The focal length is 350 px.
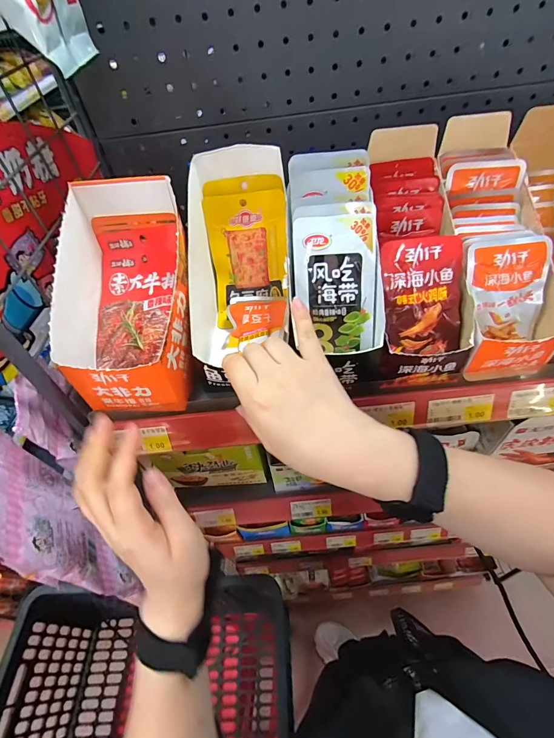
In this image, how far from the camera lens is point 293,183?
1.011ft

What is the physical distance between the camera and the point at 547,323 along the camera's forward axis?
1.007 ft

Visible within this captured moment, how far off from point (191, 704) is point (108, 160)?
548 millimetres

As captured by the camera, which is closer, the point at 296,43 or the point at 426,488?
the point at 426,488

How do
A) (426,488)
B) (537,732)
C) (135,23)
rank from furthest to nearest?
(135,23) → (537,732) → (426,488)

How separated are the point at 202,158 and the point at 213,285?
0.414ft

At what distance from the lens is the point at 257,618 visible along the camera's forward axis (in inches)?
30.67

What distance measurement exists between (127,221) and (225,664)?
907mm

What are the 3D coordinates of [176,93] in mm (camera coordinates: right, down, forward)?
(-106, -293, 369)

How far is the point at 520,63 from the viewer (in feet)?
1.21

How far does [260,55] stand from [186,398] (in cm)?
35.3

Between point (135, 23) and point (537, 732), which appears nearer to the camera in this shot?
point (537, 732)

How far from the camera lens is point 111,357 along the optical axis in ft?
1.11

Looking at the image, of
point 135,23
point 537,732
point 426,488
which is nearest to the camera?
point 426,488

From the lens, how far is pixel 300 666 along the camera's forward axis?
1088 mm

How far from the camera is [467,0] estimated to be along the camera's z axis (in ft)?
1.07

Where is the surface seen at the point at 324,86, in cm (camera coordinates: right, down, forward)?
(5.1, -30.4, 37.4)

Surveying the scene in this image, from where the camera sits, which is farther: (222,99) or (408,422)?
(222,99)

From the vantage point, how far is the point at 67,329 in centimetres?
31.0

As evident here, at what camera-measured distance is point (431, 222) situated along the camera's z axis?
0.33 m

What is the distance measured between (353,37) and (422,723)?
1.836ft

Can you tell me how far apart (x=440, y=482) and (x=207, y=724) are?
0.906ft

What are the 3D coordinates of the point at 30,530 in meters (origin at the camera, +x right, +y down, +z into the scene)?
(-0.201, 0.131, 0.283)
